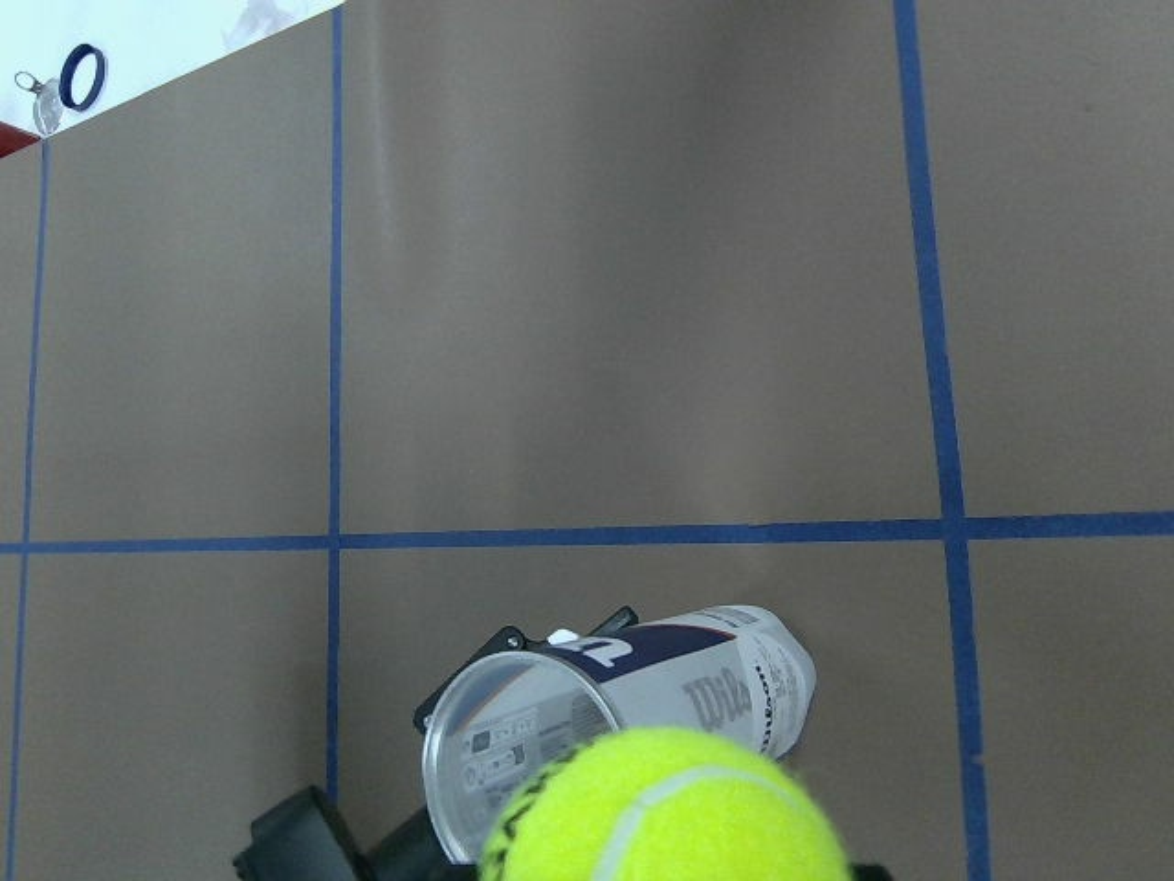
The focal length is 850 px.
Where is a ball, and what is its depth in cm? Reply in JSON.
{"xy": [646, 802], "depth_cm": 12.6}
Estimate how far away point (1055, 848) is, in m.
0.364
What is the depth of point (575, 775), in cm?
13.6
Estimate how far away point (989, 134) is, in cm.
40.2
